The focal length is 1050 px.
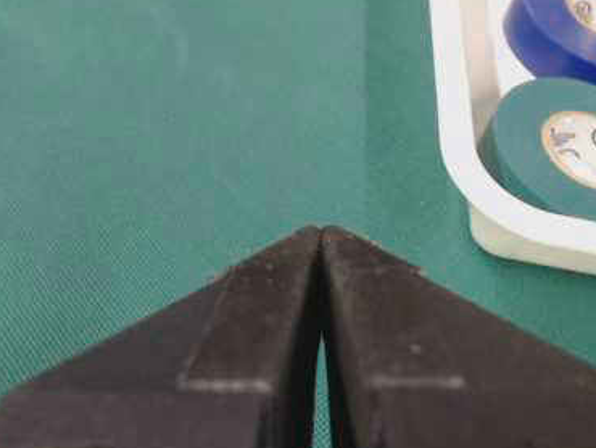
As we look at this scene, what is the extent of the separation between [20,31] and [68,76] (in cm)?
2.9

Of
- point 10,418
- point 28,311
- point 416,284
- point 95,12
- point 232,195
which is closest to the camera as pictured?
point 10,418

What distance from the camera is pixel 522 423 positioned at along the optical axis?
0.062m

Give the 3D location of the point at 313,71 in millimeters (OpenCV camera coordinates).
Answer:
(5, -54, 371)

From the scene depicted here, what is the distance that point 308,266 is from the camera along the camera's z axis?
0.104 m

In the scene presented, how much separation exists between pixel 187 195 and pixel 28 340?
7.0cm

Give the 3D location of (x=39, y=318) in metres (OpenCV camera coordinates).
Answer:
(-0.069, 0.025, 0.279)

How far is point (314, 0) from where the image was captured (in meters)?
0.402

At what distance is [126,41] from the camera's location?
14.48 inches

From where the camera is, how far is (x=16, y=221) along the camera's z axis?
0.303 m

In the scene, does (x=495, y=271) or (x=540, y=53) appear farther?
(x=540, y=53)

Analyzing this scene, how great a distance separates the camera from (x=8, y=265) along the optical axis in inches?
11.44

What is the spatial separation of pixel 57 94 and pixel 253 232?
85 mm

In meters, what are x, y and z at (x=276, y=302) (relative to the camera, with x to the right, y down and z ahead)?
(-0.002, 0.007, 0.091)

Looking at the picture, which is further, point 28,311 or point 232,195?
point 232,195

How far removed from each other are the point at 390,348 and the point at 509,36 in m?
0.342

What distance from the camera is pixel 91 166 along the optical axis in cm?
32.2

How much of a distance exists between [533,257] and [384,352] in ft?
0.794

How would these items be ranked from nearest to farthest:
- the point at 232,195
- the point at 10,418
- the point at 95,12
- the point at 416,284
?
1. the point at 10,418
2. the point at 416,284
3. the point at 232,195
4. the point at 95,12

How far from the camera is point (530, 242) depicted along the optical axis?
0.291m

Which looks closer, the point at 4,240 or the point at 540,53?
the point at 4,240

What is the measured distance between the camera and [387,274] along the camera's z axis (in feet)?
0.321
